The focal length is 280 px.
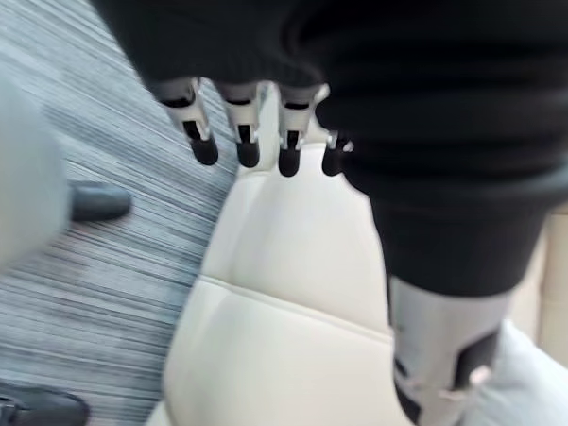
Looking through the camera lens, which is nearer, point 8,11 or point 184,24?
point 184,24

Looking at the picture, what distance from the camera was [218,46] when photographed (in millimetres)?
71

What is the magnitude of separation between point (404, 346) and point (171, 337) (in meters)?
0.58

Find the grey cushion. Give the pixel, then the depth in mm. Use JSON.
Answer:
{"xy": [520, 383], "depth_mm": 321}

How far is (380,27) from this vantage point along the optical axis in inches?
1.84

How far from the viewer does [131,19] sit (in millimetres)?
67

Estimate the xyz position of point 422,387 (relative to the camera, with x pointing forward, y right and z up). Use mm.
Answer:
(74, 37, -46)

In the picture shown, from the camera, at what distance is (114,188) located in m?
0.52

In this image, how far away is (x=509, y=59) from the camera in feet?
0.14

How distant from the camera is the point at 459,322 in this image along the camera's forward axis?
2.37 inches

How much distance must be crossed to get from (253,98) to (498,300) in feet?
0.41

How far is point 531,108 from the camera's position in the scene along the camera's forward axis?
1.70 inches

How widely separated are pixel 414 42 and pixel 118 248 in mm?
581

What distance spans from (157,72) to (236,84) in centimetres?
2.3

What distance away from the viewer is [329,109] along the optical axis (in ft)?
0.21

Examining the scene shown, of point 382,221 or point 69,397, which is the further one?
point 69,397

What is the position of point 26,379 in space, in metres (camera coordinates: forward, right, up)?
(0.440, -0.405, -0.262)

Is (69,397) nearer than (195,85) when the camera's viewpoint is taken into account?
No
